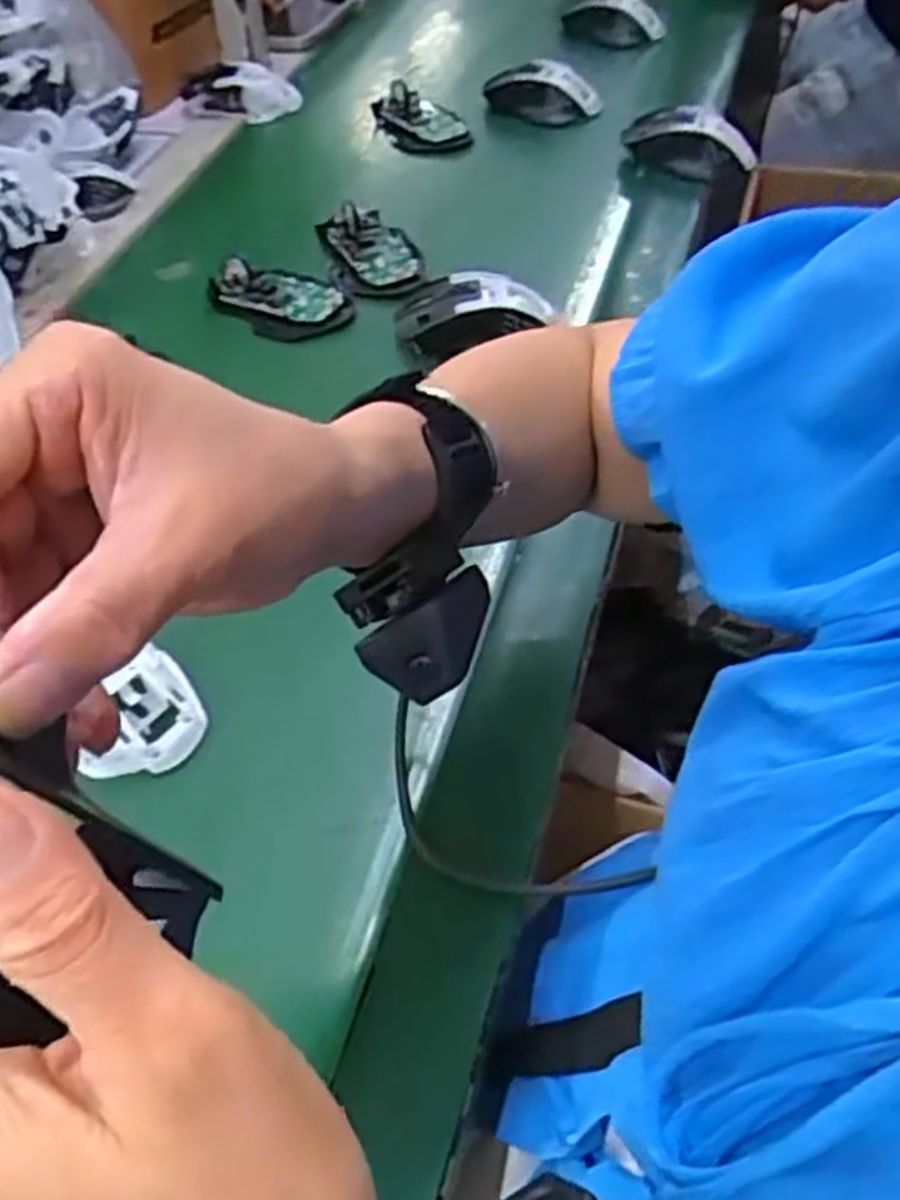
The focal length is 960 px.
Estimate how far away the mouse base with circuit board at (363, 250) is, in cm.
74.5
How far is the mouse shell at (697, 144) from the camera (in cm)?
82.5
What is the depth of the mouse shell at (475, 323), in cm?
66.8
